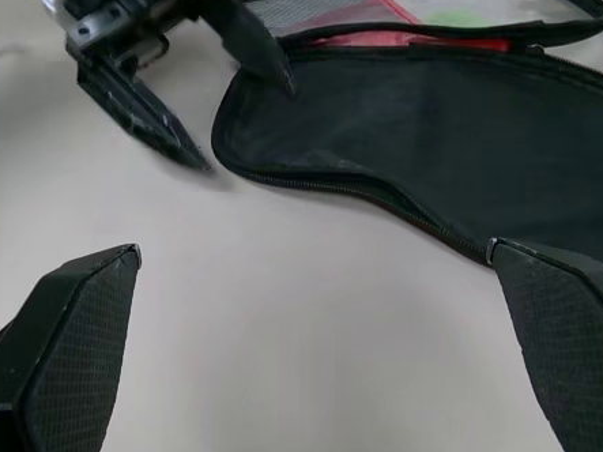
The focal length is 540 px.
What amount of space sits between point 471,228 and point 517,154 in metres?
0.070

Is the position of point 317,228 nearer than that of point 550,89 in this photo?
Yes

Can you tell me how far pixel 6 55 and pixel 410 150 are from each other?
256 mm

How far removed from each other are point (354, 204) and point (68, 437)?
21.4 cm

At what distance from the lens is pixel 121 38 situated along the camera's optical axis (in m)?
0.273

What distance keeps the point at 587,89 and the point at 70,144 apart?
31.2 cm

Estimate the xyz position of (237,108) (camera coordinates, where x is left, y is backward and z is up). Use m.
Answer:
(0.037, -0.310, 0.069)

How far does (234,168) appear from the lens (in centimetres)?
27.6

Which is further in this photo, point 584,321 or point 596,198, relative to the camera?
point 596,198

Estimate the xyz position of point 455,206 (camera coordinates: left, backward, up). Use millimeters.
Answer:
(-75, -270, 10)

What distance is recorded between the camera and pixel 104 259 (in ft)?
0.289

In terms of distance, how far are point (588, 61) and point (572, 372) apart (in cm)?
36.1

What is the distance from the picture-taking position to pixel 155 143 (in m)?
0.274

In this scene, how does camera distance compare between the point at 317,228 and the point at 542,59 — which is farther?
the point at 542,59

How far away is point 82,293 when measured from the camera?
2.90 inches

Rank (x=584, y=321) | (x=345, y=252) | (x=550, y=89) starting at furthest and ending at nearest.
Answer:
(x=550, y=89)
(x=345, y=252)
(x=584, y=321)

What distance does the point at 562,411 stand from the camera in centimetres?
8.4

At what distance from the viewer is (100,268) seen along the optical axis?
0.273ft

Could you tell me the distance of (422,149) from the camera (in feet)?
0.971

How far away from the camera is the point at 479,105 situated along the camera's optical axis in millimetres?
327

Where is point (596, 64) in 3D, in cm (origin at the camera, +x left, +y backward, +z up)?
(-20.1, -37.8, 11.0)

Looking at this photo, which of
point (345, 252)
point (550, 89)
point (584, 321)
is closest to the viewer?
point (584, 321)
